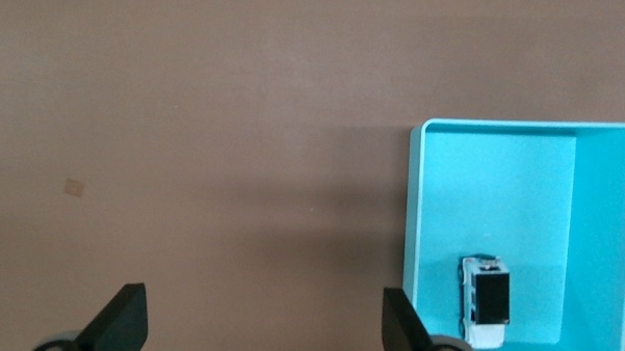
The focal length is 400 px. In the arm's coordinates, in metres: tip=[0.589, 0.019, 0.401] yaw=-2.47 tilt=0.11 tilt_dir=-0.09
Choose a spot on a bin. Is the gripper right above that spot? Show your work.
Bin: at (416, 213)
Going straight down, the gripper lands at: (307, 181)
Gap right in the picture ≈ 0.133 m
Gap up in the picture ≈ -0.030 m
Picture right, in the arm's axes = (cos(yaw), sin(yaw)) = (cos(-2.47), sin(-2.47)) = (-0.783, -0.622)
Picture up, in the arm's axes = (-sin(yaw), cos(yaw)) = (0.622, -0.783)
Move = gap right × picture right + gap up × picture up = 0.133 × (-0.783, -0.622) + (-0.030) × (0.622, -0.783) = (-0.123, -0.059) m
New position = tip + move = (0.589, 0.019) + (-0.123, -0.059) = (0.466, -0.040) m
Distance to move = √((-0.123)² + (-0.059)²) = 0.136 m
Lined up (within 0.02 m)? 0.136 ≥ 0.02, so no
